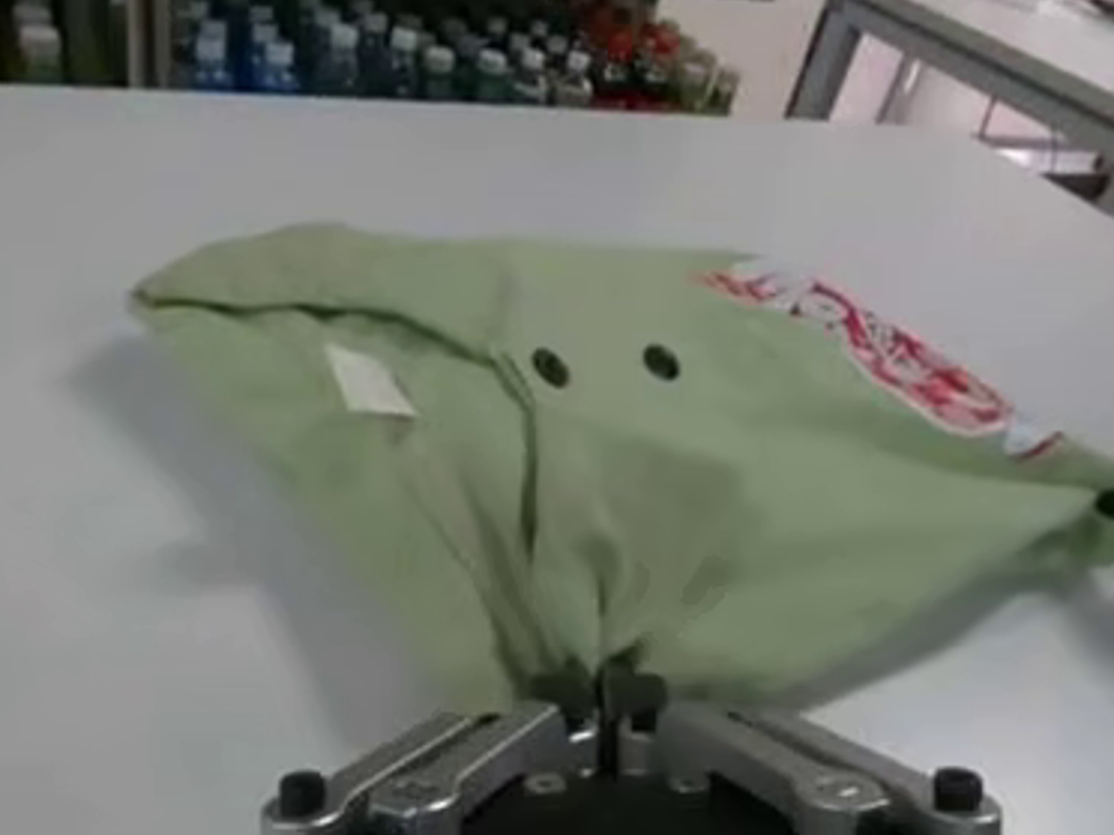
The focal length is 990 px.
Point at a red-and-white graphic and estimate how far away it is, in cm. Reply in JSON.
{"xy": [899, 360], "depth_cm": 38.4}
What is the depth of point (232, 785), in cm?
22.0
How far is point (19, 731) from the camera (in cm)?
21.8
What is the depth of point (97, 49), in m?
1.067
